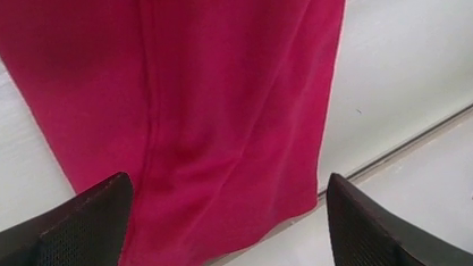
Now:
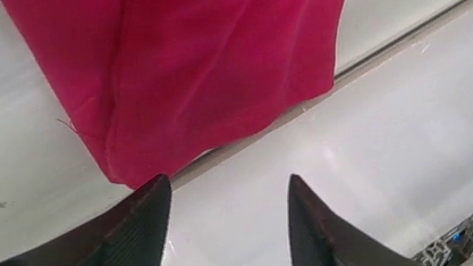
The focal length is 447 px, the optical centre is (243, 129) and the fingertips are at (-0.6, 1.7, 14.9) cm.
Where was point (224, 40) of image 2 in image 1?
[219, 187]
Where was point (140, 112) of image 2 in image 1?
[154, 237]
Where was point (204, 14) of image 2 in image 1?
[205, 169]
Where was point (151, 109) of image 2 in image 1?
[163, 235]
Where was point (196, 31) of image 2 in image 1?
[198, 181]
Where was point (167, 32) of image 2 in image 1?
[176, 183]
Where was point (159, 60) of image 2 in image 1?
[170, 202]
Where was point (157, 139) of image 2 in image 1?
[166, 256]
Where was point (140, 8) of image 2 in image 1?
[157, 165]
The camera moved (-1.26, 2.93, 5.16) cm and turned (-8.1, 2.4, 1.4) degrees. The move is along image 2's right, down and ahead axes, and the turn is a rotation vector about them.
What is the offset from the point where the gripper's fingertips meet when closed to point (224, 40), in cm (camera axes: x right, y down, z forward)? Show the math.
Same point in image 1: (219, 187)
Lens distortion: small
With the camera's turn undone = (219, 187) rotated by (8.1, -2.4, -1.4) degrees = (201, 124)
Parallax in y = 124 - 40 = 84 px
Pixels from centre = 124 - 129 = -5 px
Depth = (focal length * move down - pixels from centre * move ahead) / parallax = (447 * 2.93 - (-5) * 5.16) / 84 = (1309.71 - (-25.8)) / 84 = 1335.51 / 84 = 15.9 cm
Right of the camera = (x - centre x) * depth / focal length = (224 - 243) * 15.9 / 447 = -0.7 cm
Down from the camera = (y - centre y) * depth / focal length = (40 - 129) * 15.9 / 447 = -3.2 cm
From the fingertips = (right, down, depth) - fingertips = (-0.7, -3.2, 15.9) - (-0.6, 1.7, 14.9) = (-0.1, -4.9, 1.0) cm
Between the fingers? no
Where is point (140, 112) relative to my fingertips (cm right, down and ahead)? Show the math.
Same point in image 1: (154, 237)
Lens distortion: small
With the camera's turn undone = (154, 237) rotated by (8.1, -2.4, -1.4) degrees = (139, 175)
Parallax in y = 175 - 112 = 63 px
Pixels from centre = 175 - 129 = 46 px
Depth = (focal length * move down - pixels from centre * move ahead) / parallax = (447 * 2.93 - 46 * 5.16) / 63 = (1309.71 - 237.36) / 63 = 1072.35 / 63 = 17.0 cm
Right of the camera = (x - centre x) * depth / focal length = (140 - 243) * 17.0 / 447 = -3.9 cm
Down from the camera = (y - centre y) * depth / focal length = (112 - 129) * 17.0 / 447 = -0.6 cm
From the fingertips = (right, down, depth) - fingertips = (-3.9, -0.6, 17.0) - (-0.6, 1.7, 14.9) = (-3.3, -2.3, 2.1) cm
Between the fingers? no
